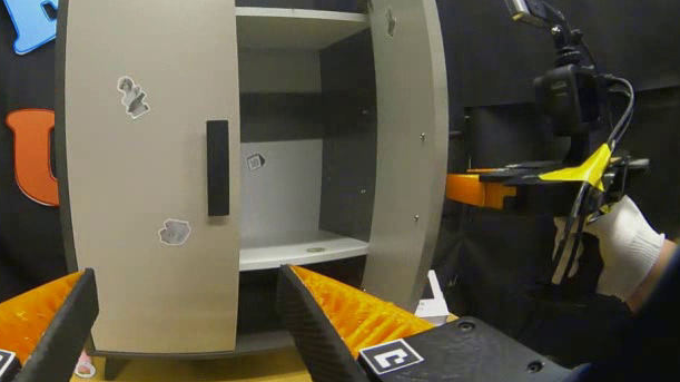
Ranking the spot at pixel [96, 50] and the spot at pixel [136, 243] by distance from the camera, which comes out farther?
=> spot at pixel [136, 243]
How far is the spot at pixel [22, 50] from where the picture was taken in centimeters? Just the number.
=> 60.9
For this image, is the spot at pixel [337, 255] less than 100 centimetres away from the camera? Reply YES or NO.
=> YES
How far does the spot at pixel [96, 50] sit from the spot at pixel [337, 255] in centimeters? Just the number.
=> 52.2
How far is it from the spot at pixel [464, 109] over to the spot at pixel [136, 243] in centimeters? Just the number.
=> 114.1
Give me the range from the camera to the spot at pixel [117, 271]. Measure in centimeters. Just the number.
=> 43.7
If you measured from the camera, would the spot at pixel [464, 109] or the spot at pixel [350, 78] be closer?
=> spot at pixel [350, 78]
